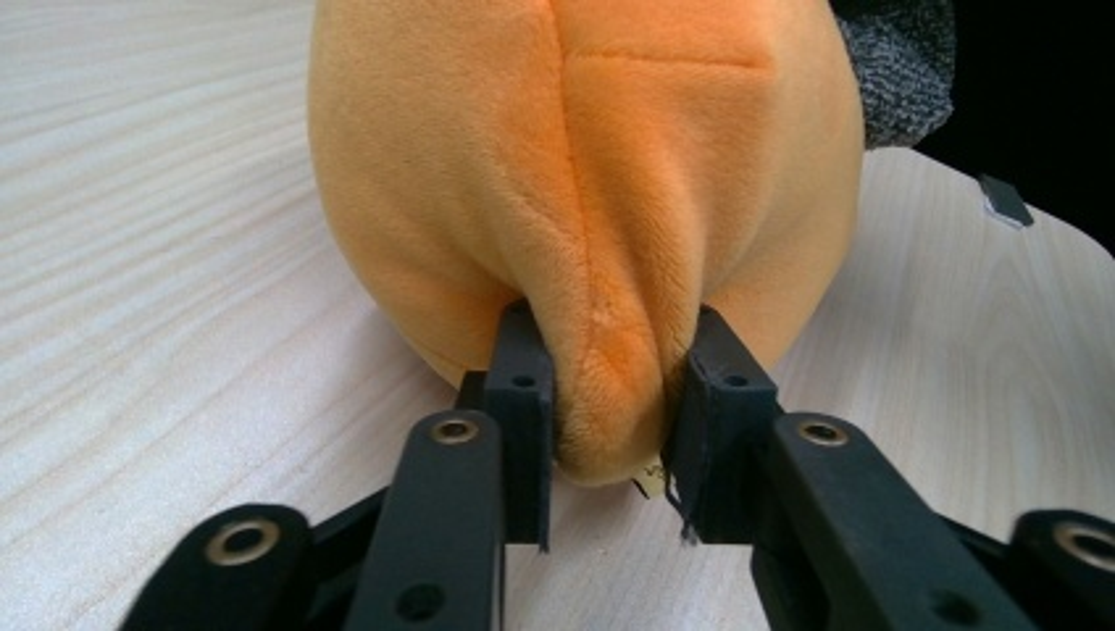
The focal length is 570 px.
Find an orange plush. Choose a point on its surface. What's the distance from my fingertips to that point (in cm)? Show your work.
Where the fingertips would meet: at (606, 353), depth ≈ 11.4 cm
Orange plush: at (593, 198), depth ≈ 7.5 cm
Ahead = object depth − fingertip depth = 7.5 − 11.4 = -3.9 cm
Right of the fingertips ≈ -0.5 cm
Down from the fingertips ≈ -2.3 cm
Distance = √(ahead² + right² + down²) = √((-3.9)² + (-0.5)² + (-2.3)²) = 4.6 cm
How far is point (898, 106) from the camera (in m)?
0.14
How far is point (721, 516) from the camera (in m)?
0.08
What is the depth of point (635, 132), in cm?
7.0
